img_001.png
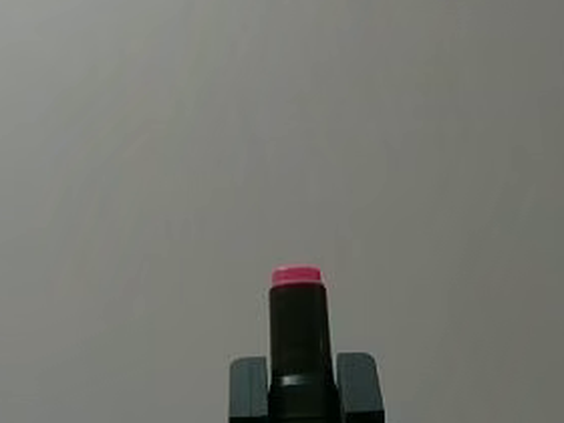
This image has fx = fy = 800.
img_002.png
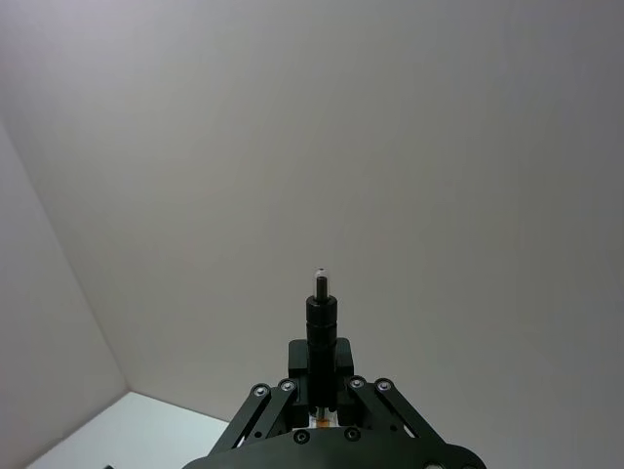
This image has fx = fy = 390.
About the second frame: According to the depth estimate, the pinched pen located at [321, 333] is 145 millimeters from the camera.
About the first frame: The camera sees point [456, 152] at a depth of 331 millimeters.
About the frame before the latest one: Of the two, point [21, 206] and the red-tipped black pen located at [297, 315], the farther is point [21, 206].
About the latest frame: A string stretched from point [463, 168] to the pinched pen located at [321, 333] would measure 200 millimeters.
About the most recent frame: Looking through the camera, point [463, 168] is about 287 millimeters away.
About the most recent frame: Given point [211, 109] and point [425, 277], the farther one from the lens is point [211, 109].
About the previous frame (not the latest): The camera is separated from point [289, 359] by 166 millimeters.
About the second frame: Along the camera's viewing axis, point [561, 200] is 260 millimeters out.
